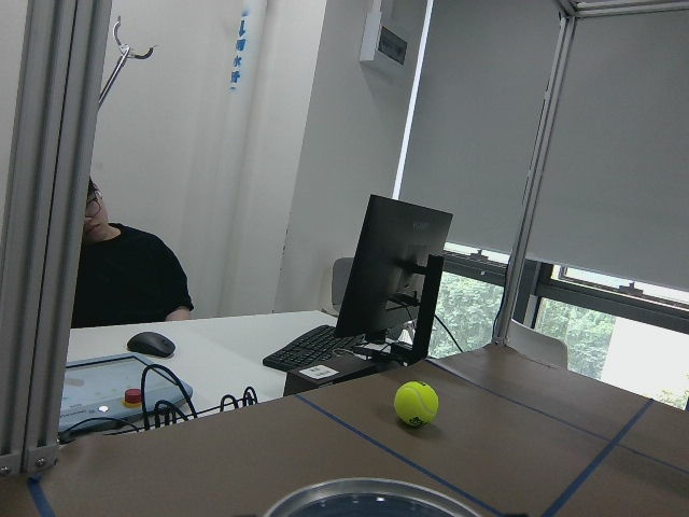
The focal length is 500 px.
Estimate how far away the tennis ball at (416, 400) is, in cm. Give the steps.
True size ~ 6.6 cm
Edge pixels: (416, 381), (416, 425)
Size in the image = 425 - 381 = 44 px
Depth = focal length * true size / size in the image = 500 * 6.6 / 44 = 75.0 cm
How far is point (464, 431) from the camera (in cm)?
79.8
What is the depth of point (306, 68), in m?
2.382
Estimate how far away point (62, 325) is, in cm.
49.5
